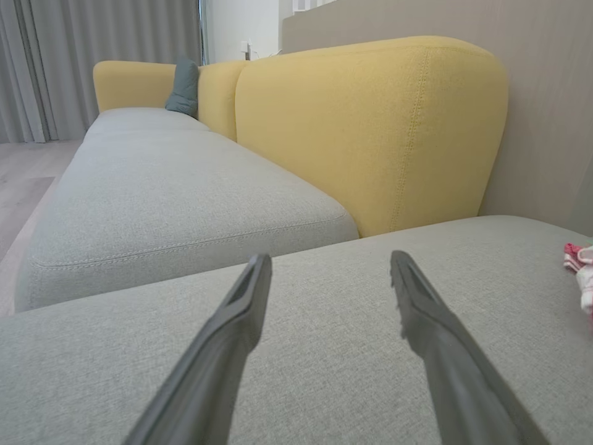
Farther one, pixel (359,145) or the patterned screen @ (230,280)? I don't see the patterned screen anywhere in the frame.
